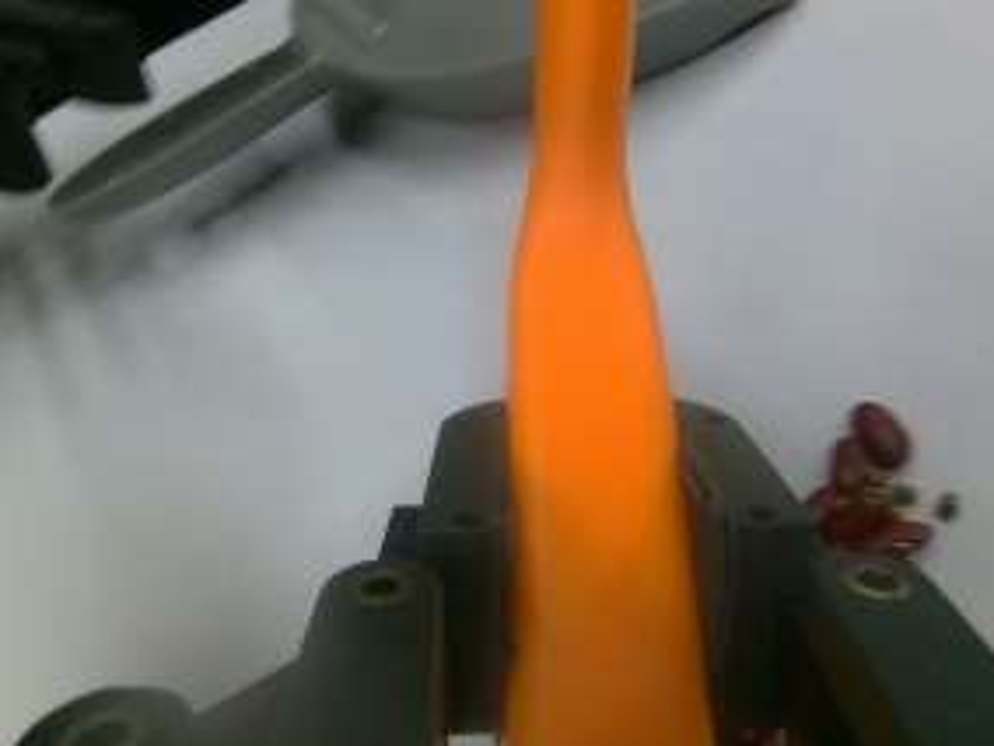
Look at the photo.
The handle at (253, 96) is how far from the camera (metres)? That's 0.26 m.
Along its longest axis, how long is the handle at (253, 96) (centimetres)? It measures roughly 10 cm.
